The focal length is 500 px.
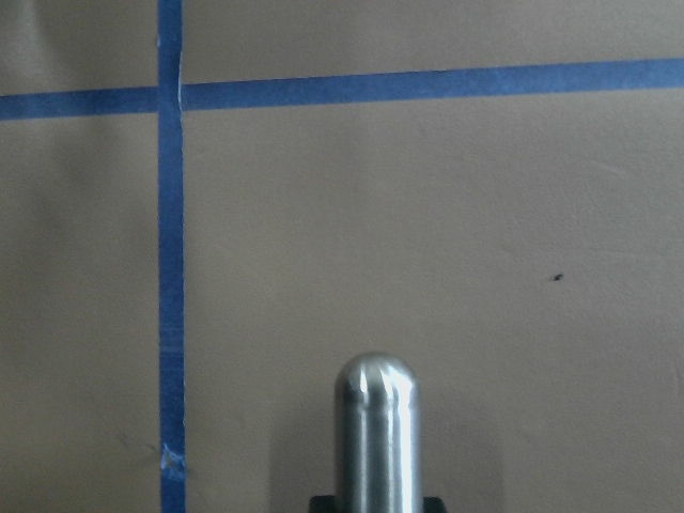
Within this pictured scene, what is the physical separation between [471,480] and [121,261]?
5.83 inches

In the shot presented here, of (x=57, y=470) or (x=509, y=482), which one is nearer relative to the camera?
(x=509, y=482)

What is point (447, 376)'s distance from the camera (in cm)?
16.9

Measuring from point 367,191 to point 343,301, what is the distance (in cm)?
4.0

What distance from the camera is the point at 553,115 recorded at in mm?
168

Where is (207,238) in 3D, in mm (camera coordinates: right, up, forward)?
(-50, 8, 183)

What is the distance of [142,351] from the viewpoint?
0.609 feet

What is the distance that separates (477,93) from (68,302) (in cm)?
16.9

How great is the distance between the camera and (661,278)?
16.3 centimetres

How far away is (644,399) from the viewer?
0.163 meters

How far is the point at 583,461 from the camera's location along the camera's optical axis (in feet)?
0.540

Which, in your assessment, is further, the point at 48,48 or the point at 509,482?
the point at 48,48

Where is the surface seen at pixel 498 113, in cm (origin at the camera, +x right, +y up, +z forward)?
(5.3, 5.0, 17.0)

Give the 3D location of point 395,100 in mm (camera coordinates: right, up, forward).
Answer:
(19, 56, 175)

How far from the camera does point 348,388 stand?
170mm

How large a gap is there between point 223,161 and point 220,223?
0.075 feet

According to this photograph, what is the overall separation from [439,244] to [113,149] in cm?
12.7

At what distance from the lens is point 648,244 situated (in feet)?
0.536

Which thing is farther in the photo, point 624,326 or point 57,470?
point 57,470

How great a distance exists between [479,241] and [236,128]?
0.096 meters

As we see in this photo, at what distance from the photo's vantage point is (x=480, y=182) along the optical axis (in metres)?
0.170
